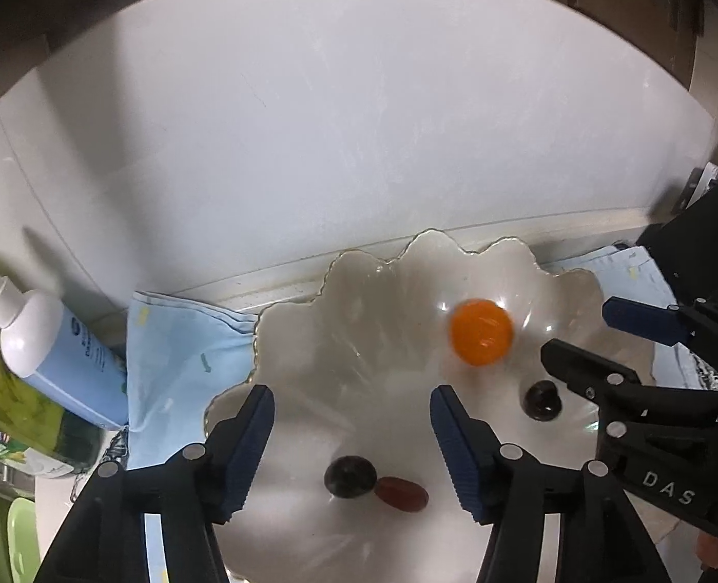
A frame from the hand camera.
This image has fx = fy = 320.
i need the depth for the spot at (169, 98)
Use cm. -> Approximately 11.0 cm
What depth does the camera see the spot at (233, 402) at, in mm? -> Approximately 143 mm
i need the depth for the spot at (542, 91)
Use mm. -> Approximately 153 mm
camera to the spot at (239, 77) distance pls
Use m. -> Approximately 0.116 m
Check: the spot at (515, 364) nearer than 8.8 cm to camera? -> No
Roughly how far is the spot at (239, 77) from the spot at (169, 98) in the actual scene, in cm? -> Approximately 3.6 cm
